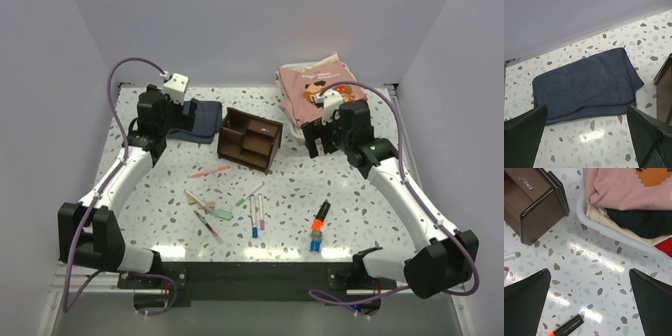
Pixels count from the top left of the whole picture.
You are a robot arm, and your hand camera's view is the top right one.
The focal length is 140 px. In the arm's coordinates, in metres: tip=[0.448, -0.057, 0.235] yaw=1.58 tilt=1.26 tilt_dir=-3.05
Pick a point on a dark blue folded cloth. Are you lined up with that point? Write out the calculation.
Dark blue folded cloth: pixel (585, 87)
Spot straight below the gripper: (611, 128)
Gap right in the image ~ -0.067 m
Gap up in the image ~ 0.111 m
Image right, in the arm's axes = (cos(yaw), sin(yaw)) = (cos(1.58), sin(1.58)) = (-0.009, 1.000)
Image up, in the arm's axes = (-sin(yaw), cos(yaw)) = (-1.000, -0.009)
Move = gap right * image right + gap up * image up = -0.067 * (-0.009, 1.000) + 0.111 * (-1.000, -0.009) = (-0.110, -0.068) m
Goal = tip + move = (0.448, -0.057) + (-0.110, -0.068) = (0.338, -0.125) m
Distance to move = sqrt((-0.110)**2 + (-0.068)**2) = 0.129 m
Lined up (within 0.02 m)? 0.129 >= 0.02, so no
